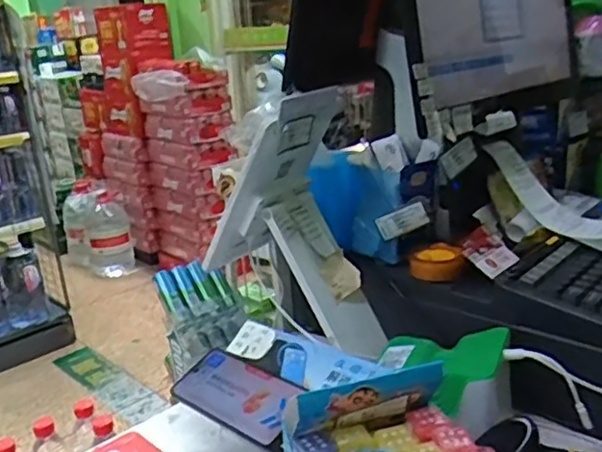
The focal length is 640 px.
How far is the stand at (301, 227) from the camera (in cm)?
73.6
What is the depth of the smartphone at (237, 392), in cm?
66.8
